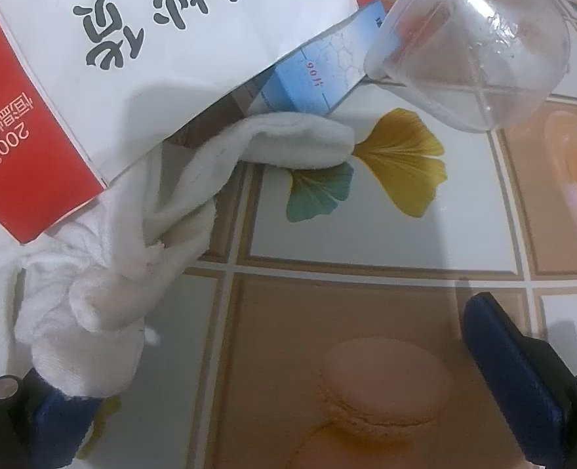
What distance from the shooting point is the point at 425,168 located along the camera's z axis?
14.9cm

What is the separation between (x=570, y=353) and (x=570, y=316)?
15mm

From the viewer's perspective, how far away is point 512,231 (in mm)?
133

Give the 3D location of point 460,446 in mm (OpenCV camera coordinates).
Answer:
(48, 62, 95)

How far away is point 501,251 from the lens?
5.11 inches

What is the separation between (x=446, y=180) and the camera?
0.15 m

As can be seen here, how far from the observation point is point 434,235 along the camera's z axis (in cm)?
13.5

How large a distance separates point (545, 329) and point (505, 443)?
0.140 feet

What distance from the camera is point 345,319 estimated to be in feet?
0.41

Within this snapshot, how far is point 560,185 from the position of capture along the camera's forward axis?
0.14 metres

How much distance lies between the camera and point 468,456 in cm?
9.3

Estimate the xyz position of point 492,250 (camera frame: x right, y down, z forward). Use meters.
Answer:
(0.073, 0.007, 0.130)

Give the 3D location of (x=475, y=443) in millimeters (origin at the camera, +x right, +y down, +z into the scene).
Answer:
(52, 61, 95)

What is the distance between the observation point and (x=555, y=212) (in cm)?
13.5
